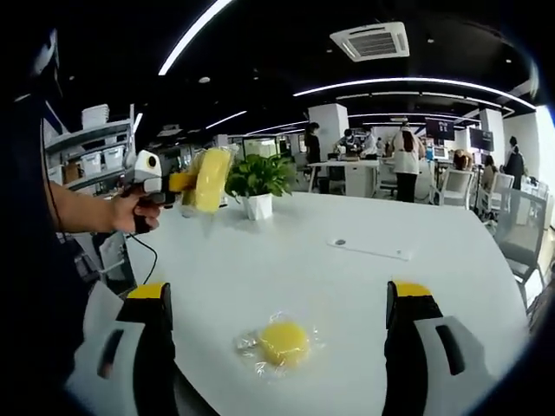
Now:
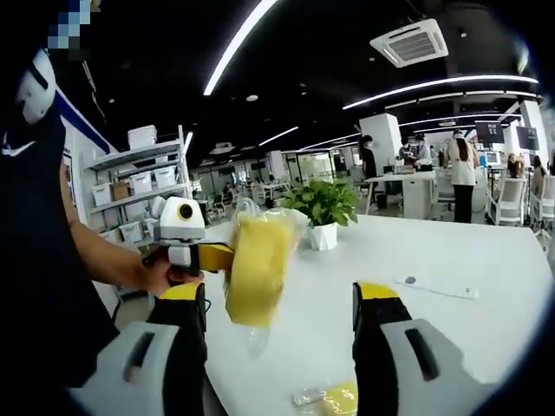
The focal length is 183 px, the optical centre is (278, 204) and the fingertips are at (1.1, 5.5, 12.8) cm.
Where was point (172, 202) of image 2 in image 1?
[143, 153]
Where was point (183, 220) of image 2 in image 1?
[150, 168]
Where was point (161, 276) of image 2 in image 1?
[129, 211]
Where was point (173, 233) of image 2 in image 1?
[143, 175]
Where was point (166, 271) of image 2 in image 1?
[133, 208]
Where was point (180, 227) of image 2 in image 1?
[148, 172]
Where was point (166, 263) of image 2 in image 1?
[136, 198]
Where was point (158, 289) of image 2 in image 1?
[124, 224]
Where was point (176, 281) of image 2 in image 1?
[140, 215]
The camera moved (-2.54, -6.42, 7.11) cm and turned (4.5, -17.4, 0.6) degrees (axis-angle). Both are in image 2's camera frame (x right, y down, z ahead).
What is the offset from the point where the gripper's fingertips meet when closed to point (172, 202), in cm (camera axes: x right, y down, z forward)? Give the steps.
Same point in image 1: (143, 153)
Lens distortion: too large to triangulate
Depth ≈ 24.0 cm
Right of the camera ≈ -15.9 cm
Down from the camera ≈ -0.4 cm
Offset = (right, down, depth) - fingertips = (-15.9, -0.4, 24.0) - (1.1, 5.5, 12.8) = (-17.0, -5.9, 11.2) cm
Would the fingertips close on that exact spot? no
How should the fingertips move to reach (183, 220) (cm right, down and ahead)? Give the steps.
Same point in image 1: (150, 168)
Lens distortion: too large to triangulate
Depth ≈ 24.2 cm
Right of the camera ≈ -14.0 cm
Down from the camera ≈ 2.3 cm
Offset = (right, down, depth) - fingertips = (-14.0, 2.3, 24.2) - (1.1, 5.5, 12.8) = (-15.1, -3.2, 11.4) cm
Would the fingertips close on that exact spot? no
